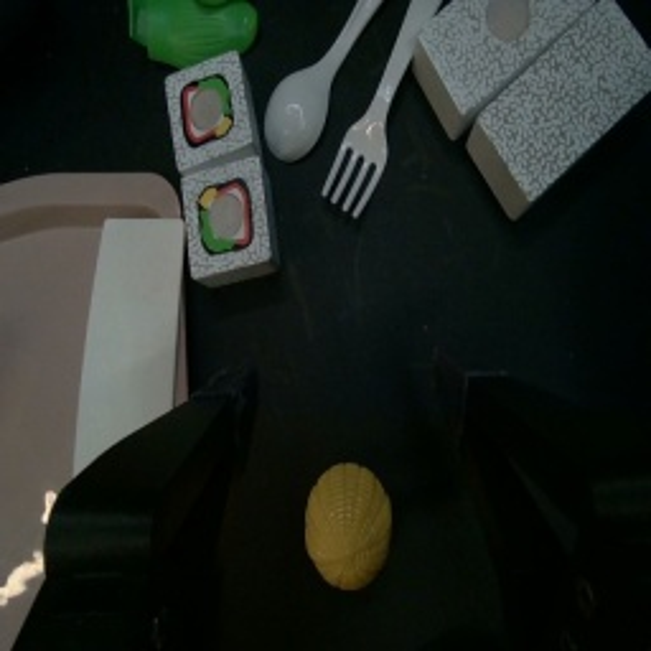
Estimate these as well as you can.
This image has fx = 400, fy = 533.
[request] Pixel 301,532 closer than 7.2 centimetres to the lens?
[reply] No.
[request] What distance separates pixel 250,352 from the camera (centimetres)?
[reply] The depth is 18.2 centimetres.
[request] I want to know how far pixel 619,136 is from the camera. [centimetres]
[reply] The depth is 17.7 centimetres.
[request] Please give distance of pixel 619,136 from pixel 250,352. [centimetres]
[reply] Close to 18.1 centimetres.
